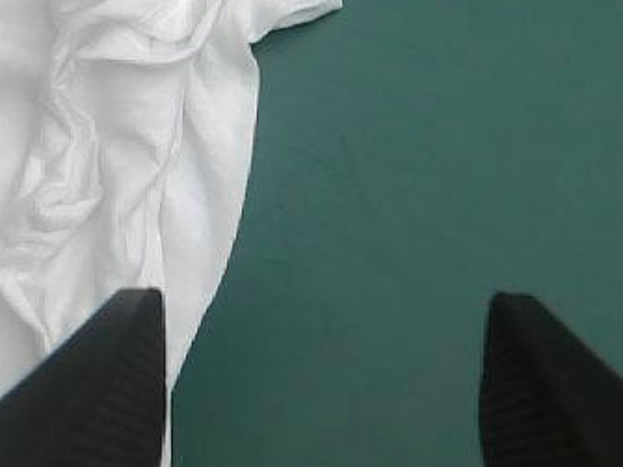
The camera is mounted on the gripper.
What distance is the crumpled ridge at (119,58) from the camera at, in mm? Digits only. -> 315
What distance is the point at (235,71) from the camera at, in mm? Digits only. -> 358
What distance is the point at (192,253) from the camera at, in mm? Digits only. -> 355
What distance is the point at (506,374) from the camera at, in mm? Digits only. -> 112
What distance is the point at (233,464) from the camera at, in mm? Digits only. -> 359
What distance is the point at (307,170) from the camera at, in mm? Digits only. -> 367
